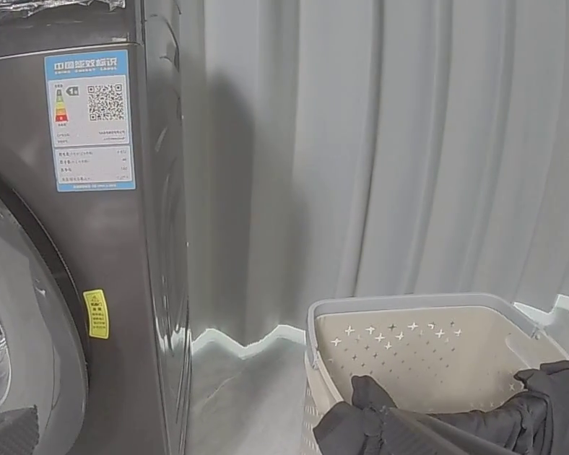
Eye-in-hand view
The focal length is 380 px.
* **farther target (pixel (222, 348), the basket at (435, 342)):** Pixel (222, 348)
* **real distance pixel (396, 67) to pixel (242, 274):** 63 cm
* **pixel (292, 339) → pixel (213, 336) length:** 23 cm
